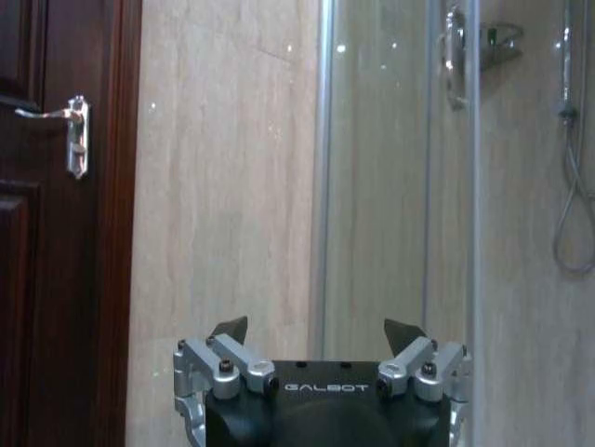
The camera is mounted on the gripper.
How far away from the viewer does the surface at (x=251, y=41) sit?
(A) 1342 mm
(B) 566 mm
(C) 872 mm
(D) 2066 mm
C
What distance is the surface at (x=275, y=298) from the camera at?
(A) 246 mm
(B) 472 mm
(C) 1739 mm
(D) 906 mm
D
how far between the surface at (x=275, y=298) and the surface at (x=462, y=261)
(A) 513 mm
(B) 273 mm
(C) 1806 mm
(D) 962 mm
A
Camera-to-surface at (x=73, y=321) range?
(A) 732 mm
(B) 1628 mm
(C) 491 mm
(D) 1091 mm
A
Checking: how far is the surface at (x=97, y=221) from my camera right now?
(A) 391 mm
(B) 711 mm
B
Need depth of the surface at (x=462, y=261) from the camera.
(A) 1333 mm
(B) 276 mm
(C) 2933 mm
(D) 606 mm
D
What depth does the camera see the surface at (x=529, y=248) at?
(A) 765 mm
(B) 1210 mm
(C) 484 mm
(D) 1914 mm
B
